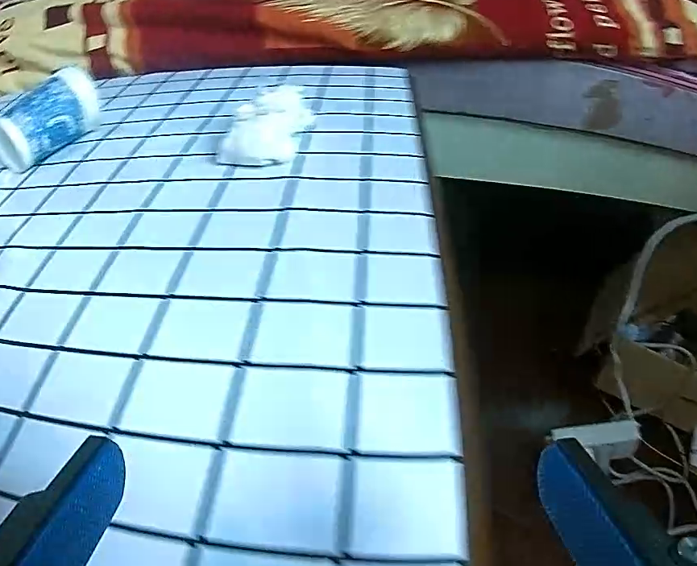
(1) Tell me how far into the scene the spot at pixel x=358, y=151 sits, measured from the camera. No need to be exact. Answer in a sentence.
Solution: From where the picture was taken, the spot at pixel x=358, y=151 is about 34 cm away.
(2) Tell me how far into the scene the spot at pixel x=393, y=56 sits, measured from the camera. No need to be exact. Answer in a sentence.
Solution: From where the picture was taken, the spot at pixel x=393, y=56 is about 53 cm away.
(3) Tell me how far into the scene the spot at pixel x=315, y=194 sits, measured from the camera. No need to be exact. Answer in a sentence.
Solution: From where the picture was taken, the spot at pixel x=315, y=194 is about 30 cm away.
(4) Tell me how far into the scene the spot at pixel x=3, y=159 sits, measured from the camera. No need to be exact. Answer in a sentence.
Solution: From where the picture was taken, the spot at pixel x=3, y=159 is about 36 cm away.
